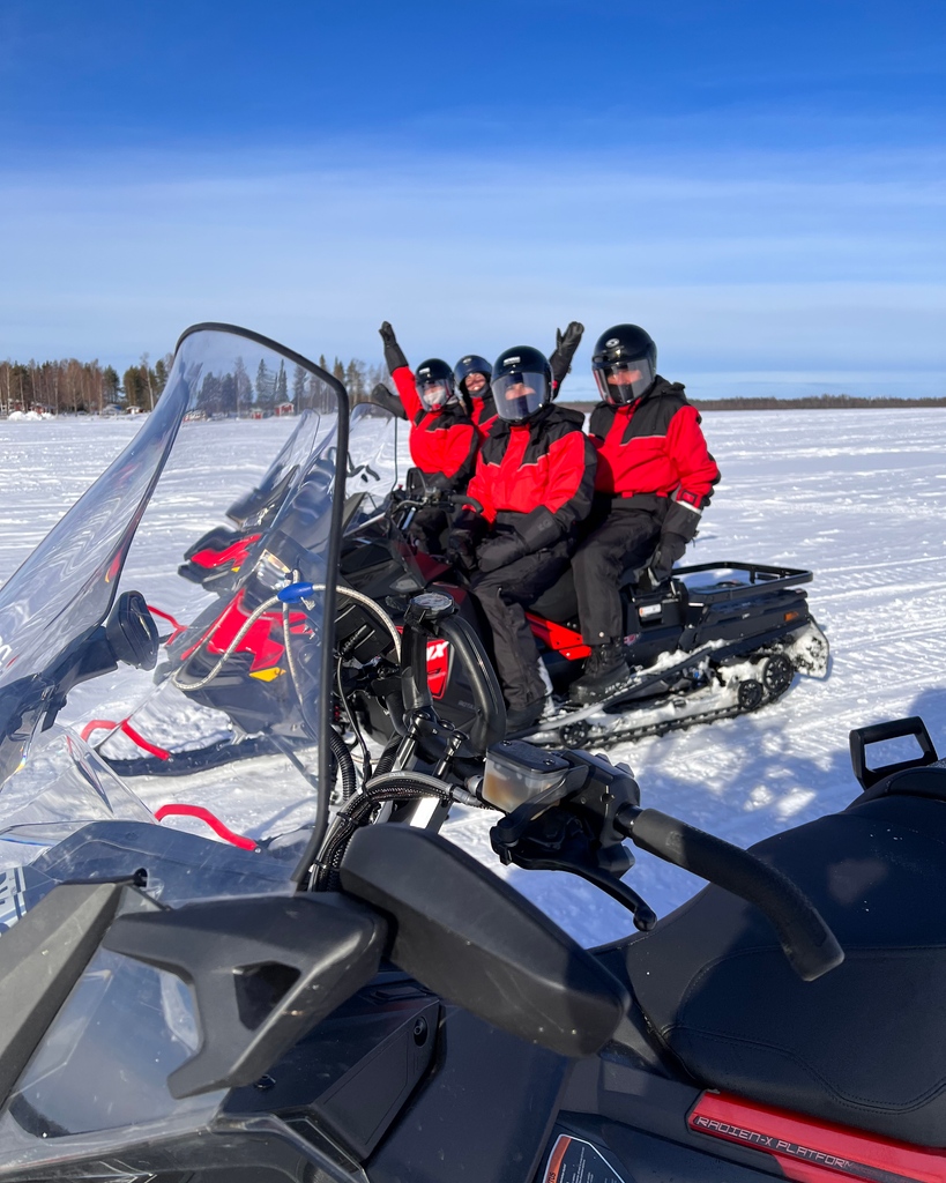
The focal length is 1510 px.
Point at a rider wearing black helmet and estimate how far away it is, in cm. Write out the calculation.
Pixel: (523, 515)
Edges: (508, 729), (534, 349)
Span in pixels = √((534 - 508)² + (729 - 349)²) = 381 px
Physical span ≈ 121.5 cm
Distance from the camera = focal length · physical span / span in pixels = 1510 · 121.5 / 381 = 481.5 cm
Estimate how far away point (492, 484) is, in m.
5.053
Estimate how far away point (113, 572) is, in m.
2.102
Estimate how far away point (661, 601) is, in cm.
486.5
